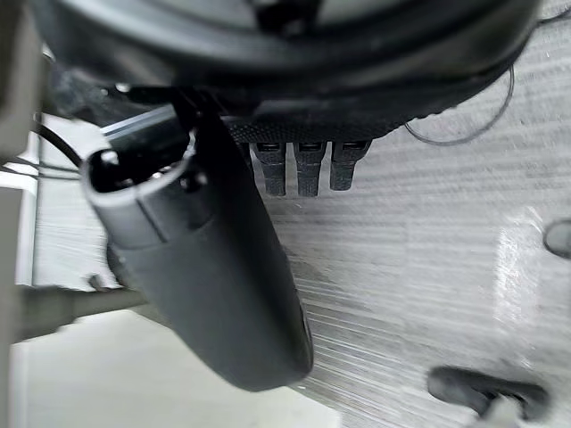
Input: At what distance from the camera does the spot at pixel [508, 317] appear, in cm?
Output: 47.9 centimeters.
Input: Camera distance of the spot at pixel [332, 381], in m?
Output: 0.660 meters.
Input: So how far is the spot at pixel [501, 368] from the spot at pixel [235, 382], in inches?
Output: 24.2 inches.
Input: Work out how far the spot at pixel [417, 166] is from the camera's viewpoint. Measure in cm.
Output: 56.5 centimeters.
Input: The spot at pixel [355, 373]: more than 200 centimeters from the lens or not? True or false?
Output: False.
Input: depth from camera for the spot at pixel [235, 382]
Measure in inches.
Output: 2.8 inches.
